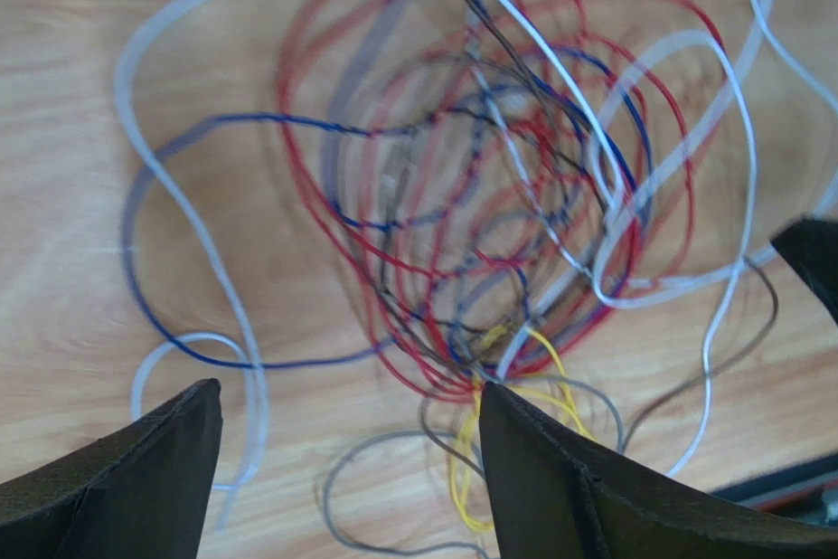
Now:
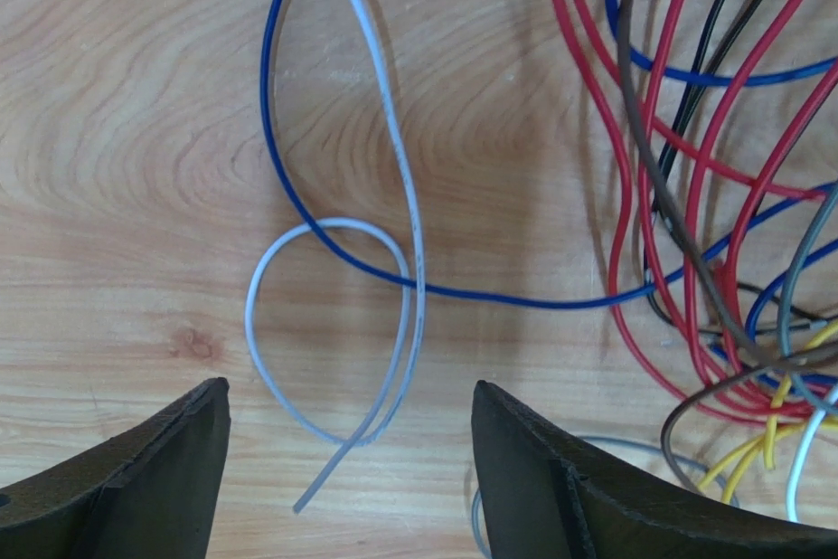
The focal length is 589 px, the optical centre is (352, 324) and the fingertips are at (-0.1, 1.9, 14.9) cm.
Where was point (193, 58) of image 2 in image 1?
[66, 247]
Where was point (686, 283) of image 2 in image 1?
[411, 329]
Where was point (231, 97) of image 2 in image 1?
[99, 268]
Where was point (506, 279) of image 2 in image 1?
[310, 350]
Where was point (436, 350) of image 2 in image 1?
[275, 405]
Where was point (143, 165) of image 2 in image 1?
[33, 324]
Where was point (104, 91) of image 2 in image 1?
out of view
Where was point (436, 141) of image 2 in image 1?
[248, 274]
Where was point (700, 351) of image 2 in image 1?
[426, 366]
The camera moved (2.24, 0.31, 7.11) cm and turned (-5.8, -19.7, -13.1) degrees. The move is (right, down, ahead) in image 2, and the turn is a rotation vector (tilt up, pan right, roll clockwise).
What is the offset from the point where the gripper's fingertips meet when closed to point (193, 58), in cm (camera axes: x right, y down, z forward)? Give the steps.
Match in image 1: (66, 247)
Lens distortion: small
Without the rotation = (66, 247) rotated by (5.8, 19.7, 13.1) degrees = (312, 158)
Disparity in x = 312 - 193 = 119 px
Pixels from centre = 312 - 352 = -40 px
Depth = (focal length * move right - pixels from centre * move ahead) / disparity = (589 * 2.24 - (-40) * 7.11) / 119 = (1319.36 - (-284.4)) / 119 = 1603.76 / 119 = 13.5 cm
Right of the camera = (x - centre x) * depth / focal length = (193 - 352) * 13.5 / 589 = -3.6 cm
Down from the camera = (y - centre y) * depth / focal length = (58 - 324) * 13.5 / 589 = -6.1 cm
Offset = (right, down, depth) - fingertips = (-3.6, -6.1, 13.5) - (-0.1, 1.9, 14.9) = (-3.5, -8.0, -1.4) cm
Between the fingers? no
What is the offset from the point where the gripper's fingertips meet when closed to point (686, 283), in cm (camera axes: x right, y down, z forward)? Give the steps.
Match in image 1: (411, 329)
Lens distortion: small
Without the rotation = (411, 329) rotated by (5.8, 19.7, 13.1) degrees = (635, 306)
Disparity in x = 635 - 686 = -51 px
Pixels from centre = 635 - 352 = 283 px
Depth = (focal length * move right - pixels from centre * move ahead) / disparity = (589 * 2.24 - 283 * 7.11) / (-51) = (1319.36 - 2012.13) / (-51) = -692.77 / (-51) = 13.6 cm
Right of the camera = (x - centre x) * depth / focal length = (686 - 352) * 13.6 / 589 = 7.7 cm
Down from the camera = (y - centre y) * depth / focal length = (283 - 324) * 13.6 / 589 = -0.9 cm
Offset = (right, down, depth) - fingertips = (7.7, -0.9, 13.6) - (-0.1, 1.9, 14.9) = (7.8, -2.8, -1.3) cm
Between the fingers? no
